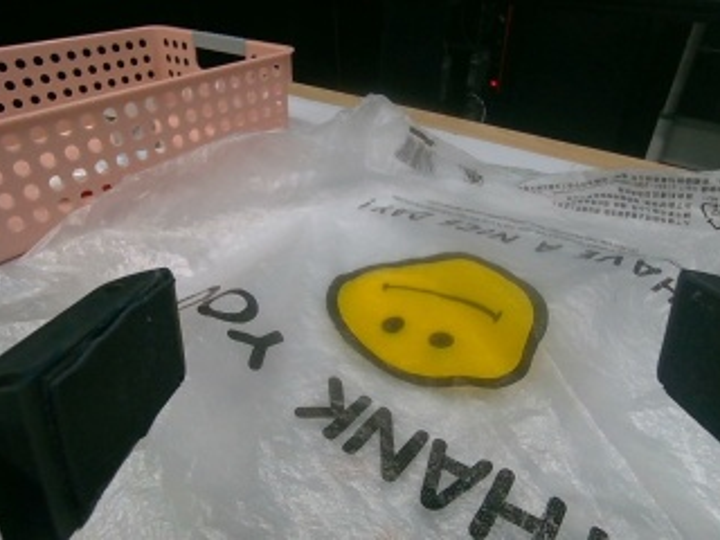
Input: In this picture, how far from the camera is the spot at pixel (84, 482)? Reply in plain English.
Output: It's roughly 0.064 meters from the lens.
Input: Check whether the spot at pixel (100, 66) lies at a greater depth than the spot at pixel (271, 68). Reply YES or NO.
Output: YES
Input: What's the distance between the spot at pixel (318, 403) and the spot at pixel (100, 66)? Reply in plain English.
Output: About 0.455 meters apart.
